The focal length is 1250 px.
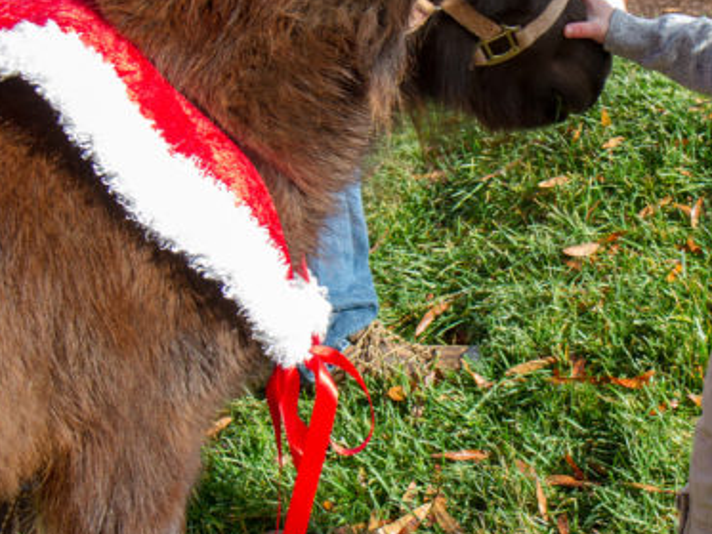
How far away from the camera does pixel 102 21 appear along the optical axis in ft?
6.93

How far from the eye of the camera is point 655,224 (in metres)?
4.04

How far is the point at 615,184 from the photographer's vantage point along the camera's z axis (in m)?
4.29

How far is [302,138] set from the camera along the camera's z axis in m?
2.18

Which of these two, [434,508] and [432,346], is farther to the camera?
[432,346]

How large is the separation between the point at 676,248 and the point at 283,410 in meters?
1.87

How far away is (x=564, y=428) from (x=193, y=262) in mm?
1652

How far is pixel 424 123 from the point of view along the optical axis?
8.06 ft

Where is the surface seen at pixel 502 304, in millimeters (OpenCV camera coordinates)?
(463, 115, 3893)

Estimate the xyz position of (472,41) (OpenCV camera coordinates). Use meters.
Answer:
(0.22, -0.42, 2.27)

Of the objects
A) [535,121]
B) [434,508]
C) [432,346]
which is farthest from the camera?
[432,346]

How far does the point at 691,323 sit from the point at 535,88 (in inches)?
55.2

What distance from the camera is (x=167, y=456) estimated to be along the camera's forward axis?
7.35 feet

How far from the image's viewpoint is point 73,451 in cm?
220

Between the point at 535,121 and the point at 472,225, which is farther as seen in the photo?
the point at 472,225

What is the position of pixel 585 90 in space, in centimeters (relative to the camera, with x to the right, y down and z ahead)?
(45, -35, 241)

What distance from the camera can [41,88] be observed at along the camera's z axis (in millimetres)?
1992

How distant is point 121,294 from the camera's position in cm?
210

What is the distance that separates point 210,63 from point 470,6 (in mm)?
484

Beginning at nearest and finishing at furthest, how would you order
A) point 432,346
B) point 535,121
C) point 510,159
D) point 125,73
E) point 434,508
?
point 125,73
point 535,121
point 434,508
point 432,346
point 510,159

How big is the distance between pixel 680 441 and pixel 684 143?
147 centimetres

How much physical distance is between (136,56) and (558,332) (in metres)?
1.94

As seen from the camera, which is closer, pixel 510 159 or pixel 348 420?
pixel 348 420
